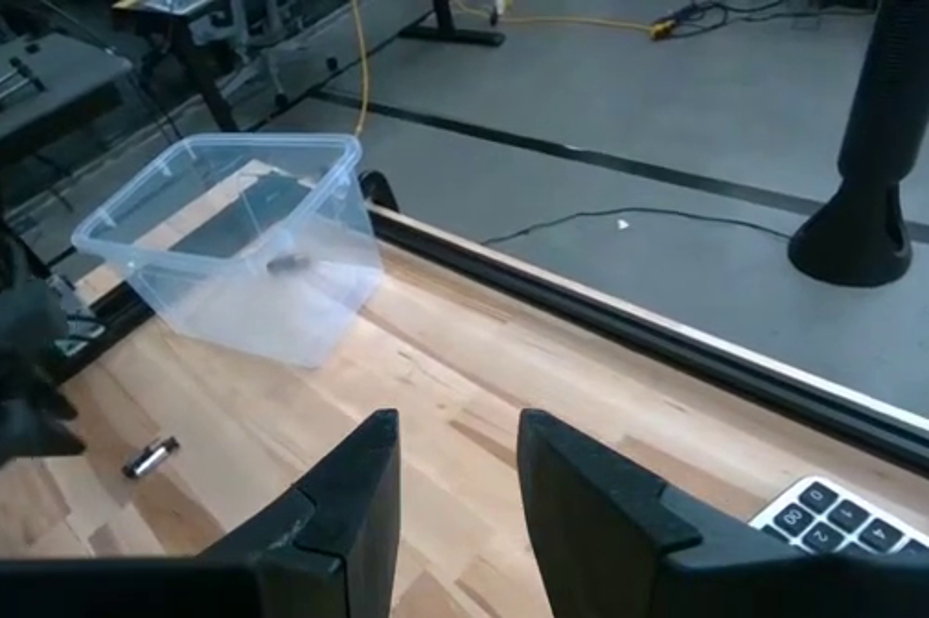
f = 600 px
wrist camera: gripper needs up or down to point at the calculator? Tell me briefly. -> Down, in the image.
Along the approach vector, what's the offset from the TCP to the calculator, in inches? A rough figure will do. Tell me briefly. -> 8 in from the fingertips.
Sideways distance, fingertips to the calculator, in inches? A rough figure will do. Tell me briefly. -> Looks like 9 in to the right.
